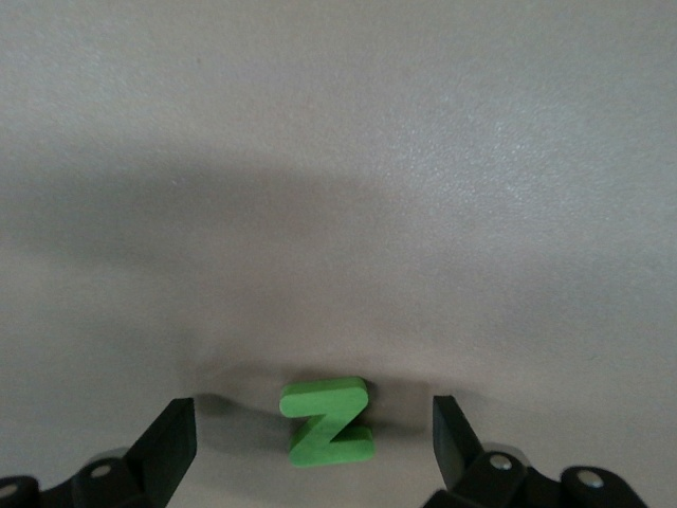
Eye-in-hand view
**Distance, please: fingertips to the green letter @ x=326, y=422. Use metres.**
0.020

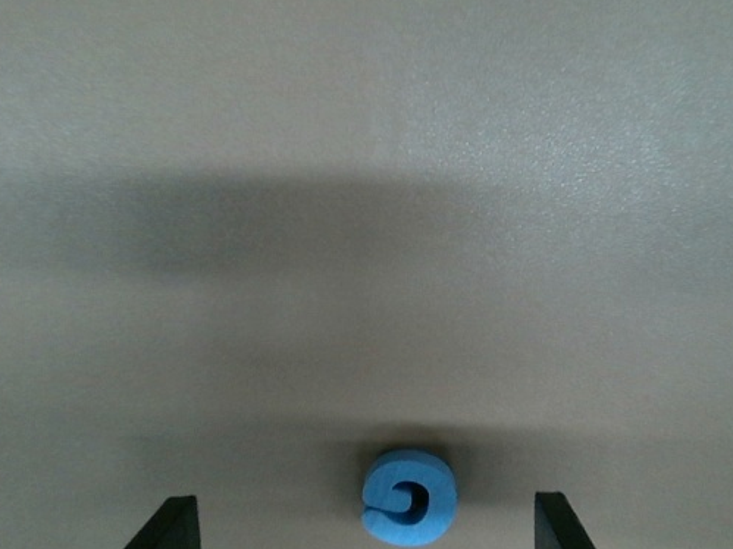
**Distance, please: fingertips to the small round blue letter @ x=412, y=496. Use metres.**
0.021

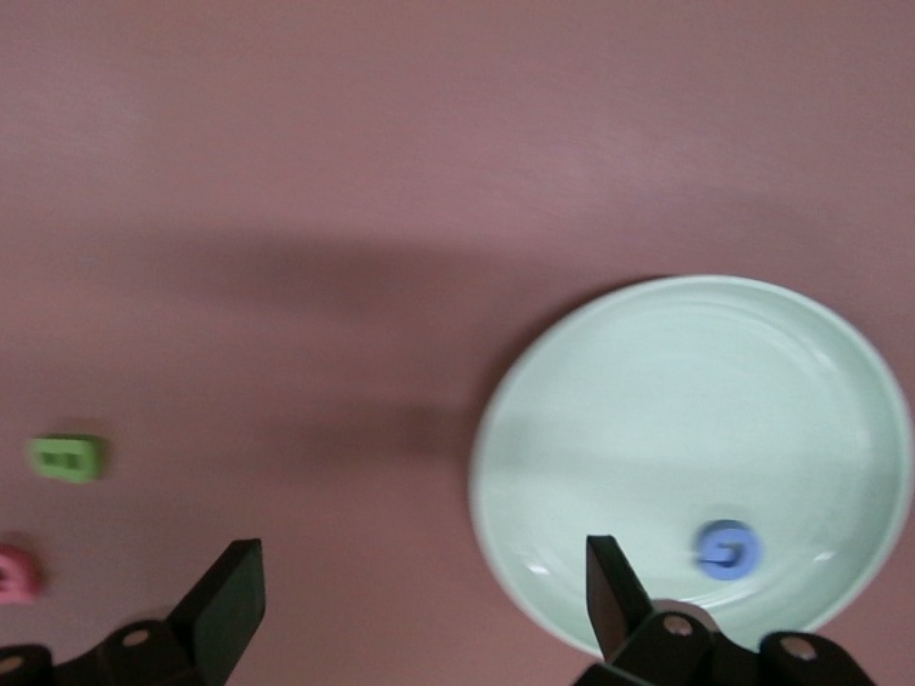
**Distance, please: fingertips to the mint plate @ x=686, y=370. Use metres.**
0.162

